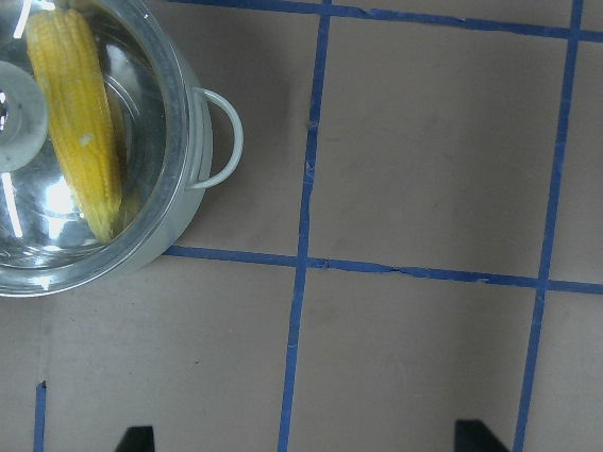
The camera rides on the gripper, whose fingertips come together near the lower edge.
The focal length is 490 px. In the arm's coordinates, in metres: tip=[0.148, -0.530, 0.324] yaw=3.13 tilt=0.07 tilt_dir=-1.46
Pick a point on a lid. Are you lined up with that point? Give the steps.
Lid: pixel (18, 223)
Going straight down, the gripper lands at: (281, 306)
Offset right in the picture ~ -0.214 m
Offset up in the picture ~ 0.082 m
Picture right, in the arm's axes = (cos(yaw), sin(yaw)) = (cos(3.13), sin(3.13)) = (-1.000, 0.012)
Picture up, in the arm's axes = (-sin(yaw), cos(yaw)) = (-0.012, -1.000)
Move = offset right * picture right + offset up * picture up = -0.214 * (-1.000, 0.012) + 0.082 * (-0.012, -1.000) = (0.213, -0.085) m
New position = tip + move = (0.148, -0.530) + (0.213, -0.085) = (0.361, -0.615) m
Distance to move = sqrt(0.213**2 + (-0.085)**2) = 0.229 m
Lined up (within 0.02 m)? 0.229 >= 0.02, so no
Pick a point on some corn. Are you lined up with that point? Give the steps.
Corn: pixel (83, 138)
Going straight down, the gripper lands at: (281, 306)
Offset right in the picture ~ -0.153 m
Offset up in the picture ~ 0.146 m
Picture right, in the arm's axes = (cos(yaw), sin(yaw)) = (cos(3.13), sin(3.13)) = (-1.000, 0.012)
Picture up, in the arm's axes = (-sin(yaw), cos(yaw)) = (-0.012, -1.000)
Move = offset right * picture right + offset up * picture up = -0.153 * (-1.000, 0.012) + 0.146 * (-0.012, -1.000) = (0.151, -0.148) m
New position = tip + move = (0.148, -0.530) + (0.151, -0.148) = (0.299, -0.678) m
Distance to move = sqrt(0.151**2 + (-0.148)**2) = 0.211 m
Lined up (within 0.02 m)? 0.211 >= 0.02, so no
